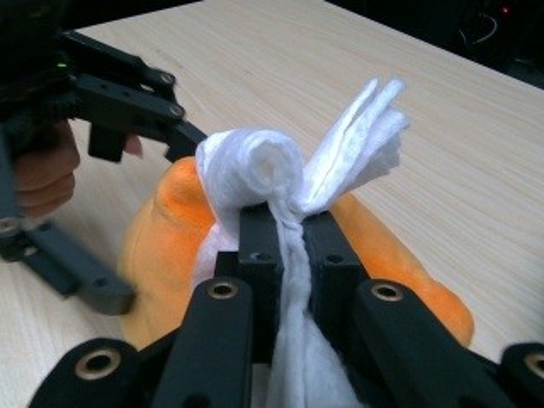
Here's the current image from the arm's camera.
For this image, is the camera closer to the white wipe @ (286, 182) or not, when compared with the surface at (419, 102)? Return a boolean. true
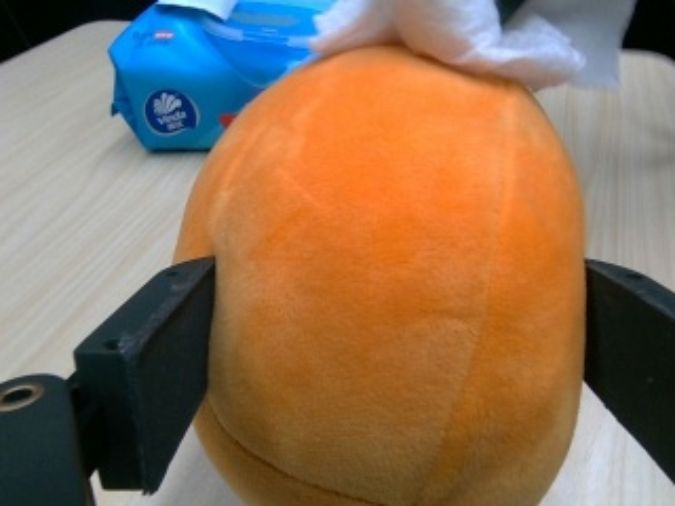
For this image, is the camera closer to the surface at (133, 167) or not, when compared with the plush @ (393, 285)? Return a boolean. false
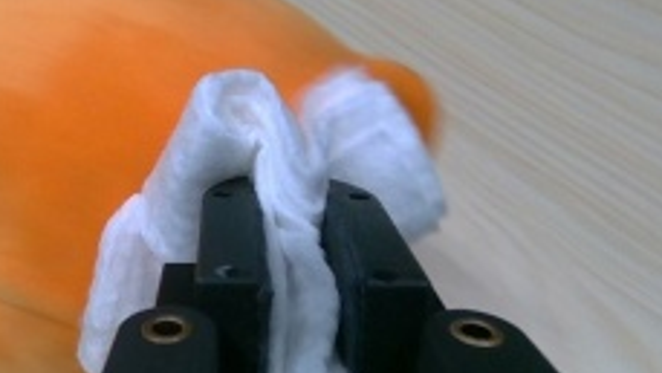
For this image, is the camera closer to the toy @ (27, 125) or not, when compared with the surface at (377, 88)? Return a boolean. true
